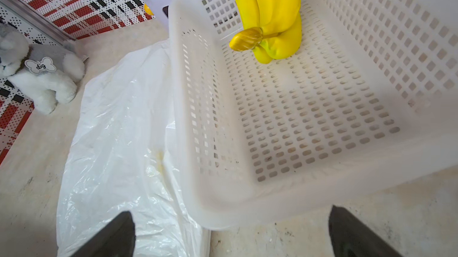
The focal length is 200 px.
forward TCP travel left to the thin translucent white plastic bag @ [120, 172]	20.2 centimeters
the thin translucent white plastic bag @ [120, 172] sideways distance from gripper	Left by 19.0 centimeters
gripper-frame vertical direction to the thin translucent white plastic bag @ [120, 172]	Down
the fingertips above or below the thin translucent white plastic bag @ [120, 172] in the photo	Below
